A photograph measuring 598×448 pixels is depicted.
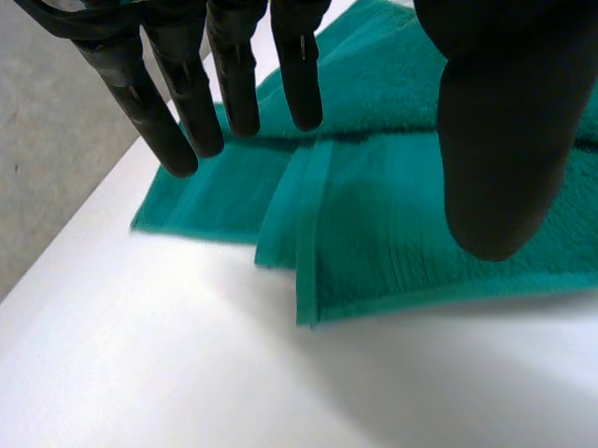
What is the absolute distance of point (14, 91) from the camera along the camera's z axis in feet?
1.451

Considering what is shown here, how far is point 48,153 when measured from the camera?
48.9cm

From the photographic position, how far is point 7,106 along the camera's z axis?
0.445 metres

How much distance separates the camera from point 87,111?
49.3 cm

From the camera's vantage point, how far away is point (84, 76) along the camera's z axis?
1.558ft

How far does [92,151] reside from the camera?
51.7 cm

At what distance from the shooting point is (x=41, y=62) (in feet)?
1.461

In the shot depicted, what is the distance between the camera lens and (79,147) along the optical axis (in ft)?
1.660
